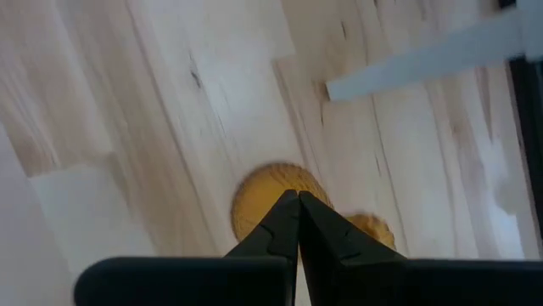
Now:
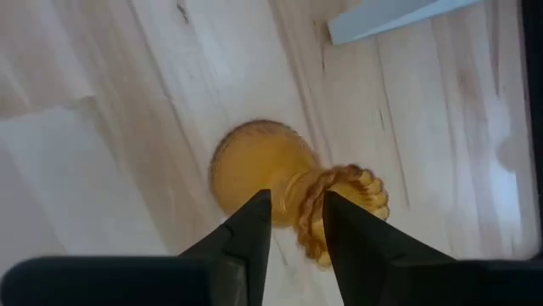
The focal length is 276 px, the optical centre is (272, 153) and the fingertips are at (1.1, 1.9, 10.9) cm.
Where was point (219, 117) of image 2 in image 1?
[225, 167]
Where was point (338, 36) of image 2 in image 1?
[335, 93]
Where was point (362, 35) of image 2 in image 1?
[361, 94]
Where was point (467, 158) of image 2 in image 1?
[465, 202]
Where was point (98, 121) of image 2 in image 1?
[117, 174]
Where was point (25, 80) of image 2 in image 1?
[58, 140]
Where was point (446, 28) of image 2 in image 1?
[439, 87]
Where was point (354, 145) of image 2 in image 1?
[355, 191]
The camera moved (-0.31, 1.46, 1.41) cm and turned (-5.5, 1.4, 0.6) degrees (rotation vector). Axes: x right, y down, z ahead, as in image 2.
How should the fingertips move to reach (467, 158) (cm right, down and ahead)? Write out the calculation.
In image 1: (465, 202)
Lens distortion: small
With the camera's turn undone = (465, 202) rotated by (5.5, -1.4, -0.6) degrees = (453, 173)
Parallax in y = 173 − 158 = 15 px
Pixels from centre = 173 − 153 = 20 px
Depth = (focal length × move down − pixels from centre × move ahead) ÷ parallax = (276 × 1.46 − 20 × 1.41) ÷ 15 = (402.96 − 28.2) ÷ 15 = 374.76 ÷ 15 = 25.0 cm
Right of the camera ≈ 17.9 cm
Down from the camera ≈ 0.4 cm
From the fingertips = (right, down, depth) − fingertips = (17.9, 0.4, 25.0) − (1.1, 1.9, 10.9) = (16.8, -1.5, 14.1) cm
Between the fingers? no
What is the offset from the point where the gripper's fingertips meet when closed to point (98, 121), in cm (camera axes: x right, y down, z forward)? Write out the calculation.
In image 1: (117, 174)
Lens distortion: small
With the camera's turn undone = (117, 174) rotated by (5.5, -1.4, -0.6) degrees = (109, 149)
Parallax in y = 149 − 121 = 28 px
Pixels from centre = 149 − 153 = -4 px
Depth = (focal length × move down − pixels from centre × move ahead) ÷ parallax = (276 × 1.46 − (-4) × 1.41) ÷ 28 = (402.96 − (-5.64)) ÷ 28 = 408.6 ÷ 28 = 14.6 cm
Right of the camera = (x − centre x) × depth ÷ focal length = (98 − 272) × 14.6 ÷ 276 = -9.2 cm
Down from the camera = (y − centre y) × depth ÷ focal length = (121 − 153) × 14.6 ÷ 276 = -1.7 cm
From the fingertips = (right, down, depth) − fingertips = (-9.2, -1.7, 14.6) − (1.1, 1.9, 10.9) = (-10.3, -3.6, 3.7) cm
Between the fingers? no
